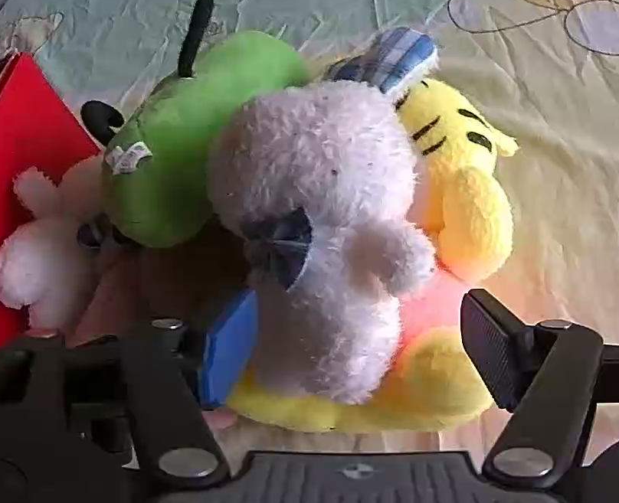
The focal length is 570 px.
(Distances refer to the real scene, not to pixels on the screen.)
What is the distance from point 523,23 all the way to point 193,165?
10.47 inches

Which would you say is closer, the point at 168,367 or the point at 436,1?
the point at 168,367

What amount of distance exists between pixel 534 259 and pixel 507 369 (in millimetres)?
196

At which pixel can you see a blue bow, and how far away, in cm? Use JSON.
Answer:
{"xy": [288, 249], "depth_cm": 18.8}

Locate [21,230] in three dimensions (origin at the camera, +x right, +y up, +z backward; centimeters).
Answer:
(-15.6, 0.6, -28.2)

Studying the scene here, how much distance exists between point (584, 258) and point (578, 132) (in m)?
0.083

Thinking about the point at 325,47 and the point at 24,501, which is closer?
the point at 24,501

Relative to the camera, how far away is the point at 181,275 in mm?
277

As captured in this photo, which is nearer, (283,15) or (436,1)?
(436,1)

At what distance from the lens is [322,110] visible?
0.181m

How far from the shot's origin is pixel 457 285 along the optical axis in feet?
0.727

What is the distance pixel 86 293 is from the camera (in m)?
0.295

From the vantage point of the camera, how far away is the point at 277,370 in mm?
204

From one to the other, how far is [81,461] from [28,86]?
316mm

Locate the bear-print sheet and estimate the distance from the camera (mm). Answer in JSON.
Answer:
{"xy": [605, 148], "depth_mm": 290}

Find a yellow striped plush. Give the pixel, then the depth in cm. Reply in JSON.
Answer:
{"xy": [467, 180], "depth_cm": 22.0}

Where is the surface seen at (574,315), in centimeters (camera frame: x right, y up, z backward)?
(12.6, -3.4, -25.4)

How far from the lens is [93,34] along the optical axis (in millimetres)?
529

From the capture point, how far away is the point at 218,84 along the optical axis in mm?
245

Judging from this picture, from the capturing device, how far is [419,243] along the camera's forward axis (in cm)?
17.9
